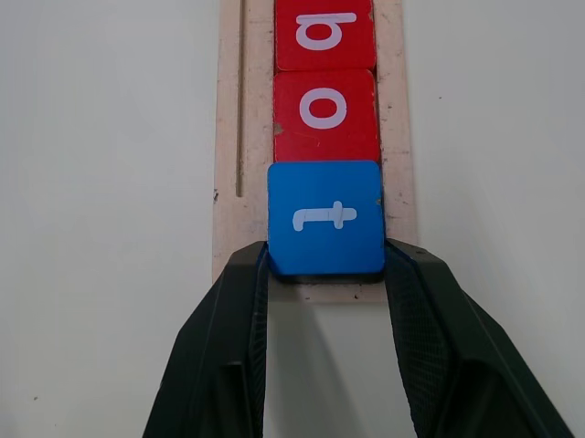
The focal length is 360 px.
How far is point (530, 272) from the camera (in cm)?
11.9
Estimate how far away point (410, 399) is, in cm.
7.8
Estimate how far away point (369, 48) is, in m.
0.116
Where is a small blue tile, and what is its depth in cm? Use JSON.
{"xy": [325, 216], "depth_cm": 9.8}
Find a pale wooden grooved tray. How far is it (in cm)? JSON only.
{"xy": [247, 57], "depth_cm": 12.5}
